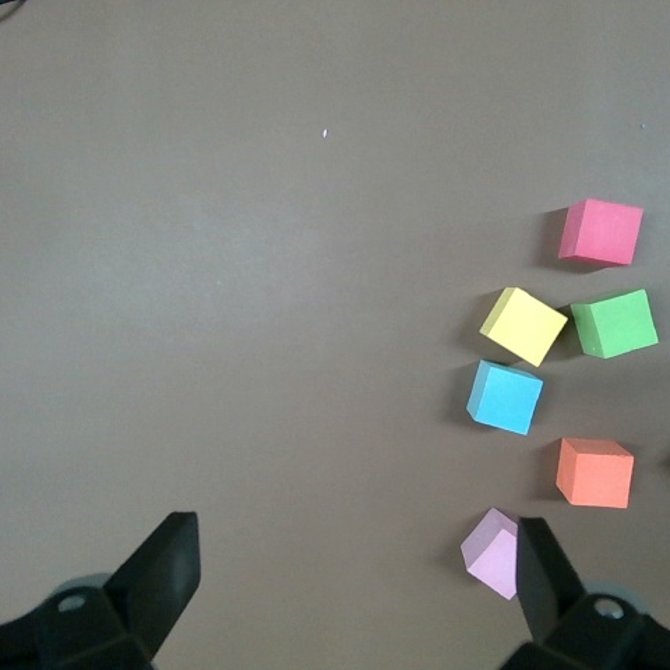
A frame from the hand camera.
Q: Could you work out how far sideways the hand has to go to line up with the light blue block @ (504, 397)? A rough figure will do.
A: right: 13 cm
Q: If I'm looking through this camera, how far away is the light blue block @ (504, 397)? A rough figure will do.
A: 57 cm
